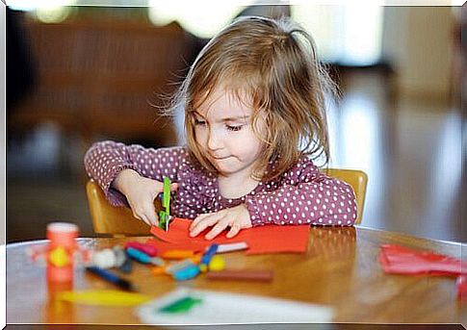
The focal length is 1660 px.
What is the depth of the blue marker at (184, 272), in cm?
177.3
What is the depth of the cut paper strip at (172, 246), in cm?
183.7
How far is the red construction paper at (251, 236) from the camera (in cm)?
186.3
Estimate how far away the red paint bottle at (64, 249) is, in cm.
179.5
